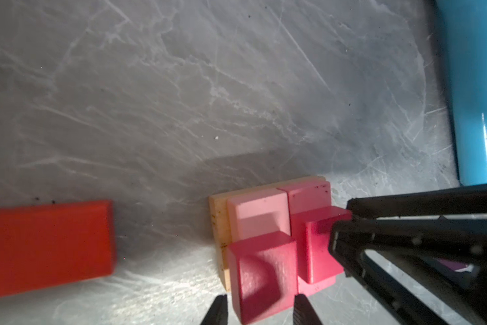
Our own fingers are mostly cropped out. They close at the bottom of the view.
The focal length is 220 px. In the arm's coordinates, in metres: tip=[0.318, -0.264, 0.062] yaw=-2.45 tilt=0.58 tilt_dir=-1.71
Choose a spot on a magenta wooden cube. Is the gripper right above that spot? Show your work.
Magenta wooden cube: at (261, 258)
Where the gripper would land: (255, 304)
Offset right in the image ≈ 0.003 m
Offset up in the image ≈ 0.019 m
Image right, in the arm's axes = (cos(yaw), sin(yaw)) = (cos(-2.45), sin(-2.45)) = (-0.770, -0.638)
Image up, in the arm's axes = (-sin(yaw), cos(yaw)) = (0.638, -0.770)
Move = offset right × image right + offset up × image up = 0.003 × (-0.770, -0.638) + 0.019 × (0.638, -0.770) = (0.010, -0.017) m
Target = tip + move = (0.318, -0.264) + (0.010, -0.017) = (0.328, -0.281) m
Distance to move = √(0.010² + (-0.017)²) = 0.01972 m
Lined up (within 0.02 m)? 0.01972 < 0.02, so yes
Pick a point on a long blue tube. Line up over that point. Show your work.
Long blue tube: at (469, 5)
Where the gripper would land: (255, 304)
Offset right in the image ≈ 0.191 m
Offset up in the image ≈ 0.171 m
Image right, in the arm's axes = (cos(yaw), sin(yaw)) = (cos(-2.45), sin(-2.45)) = (-0.770, -0.638)
Image up, in the arm's axes = (-sin(yaw), cos(yaw)) = (0.638, -0.770)
Move = offset right × image right + offset up × image up = 0.191 × (-0.770, -0.638) + 0.171 × (0.638, -0.770) = (-0.038, -0.254) m
Target = tip + move = (0.318, -0.264) + (-0.038, -0.254) = (0.280, -0.518) m
Distance to move = √((-0.038)² + (-0.254)²) = 0.257 m
Lined up before moving (within 0.02 m)? 0.257 ≥ 0.02, so no
